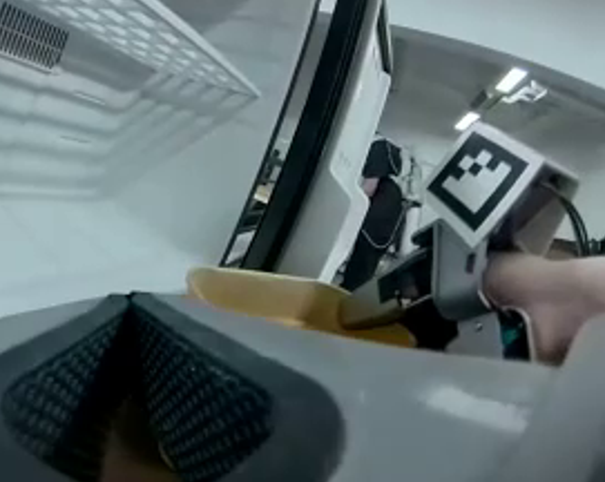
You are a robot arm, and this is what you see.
Tell me how far into the scene the surface at (186, 367) sits, measured from the camera. Reply in plain English.

Somewhere near 8.8 cm.

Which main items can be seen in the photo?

Gripper fingers, a yellowish-tan container, a square marker, a hand, an open appliance and ceiling lights.

From the camera, how far is the container near (286, 297)? Reply in plain English.

32.1 cm or so.

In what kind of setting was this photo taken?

Indoors, at an open white appliance resembling a refrigerator.

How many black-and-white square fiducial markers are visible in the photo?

There is one black-and-white square fiducial marker visible.

